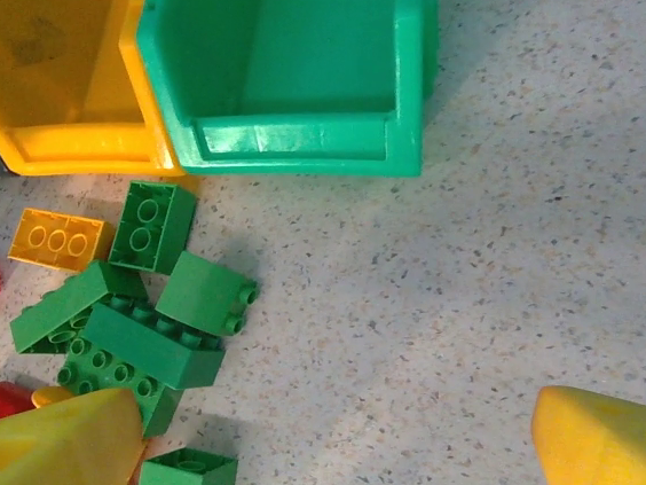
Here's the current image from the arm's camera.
Is the green bin at [304, 148] further back in the scene than the yellow brick at [57, 240]? (Y/N)
N
How far back is the spot at [5, 281] relative to the spot at [391, 323], as seen by the camera? In inches, please. Just the number.
3.2
Range to the spot at [179, 56]? In inches, please. Just the number.
8.1
Please report the distance between the lens and the spot at [360, 298]. In inches, please. Just the number.
8.6
Estimate how far from the lens the spot at [550, 159] is. In inches, please. Just the number.
8.1
I wonder if the spot at [135, 394] is further away from the camera than the spot at [514, 448]. (Y/N)
Y
